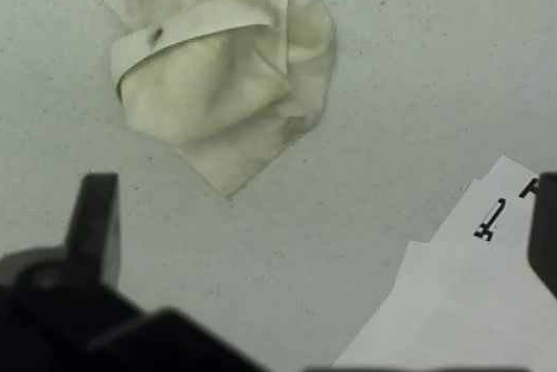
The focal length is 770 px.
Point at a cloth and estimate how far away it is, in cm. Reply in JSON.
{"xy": [224, 58], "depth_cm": 50.8}
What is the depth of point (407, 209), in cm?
64.0
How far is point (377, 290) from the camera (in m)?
0.67
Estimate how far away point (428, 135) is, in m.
0.61
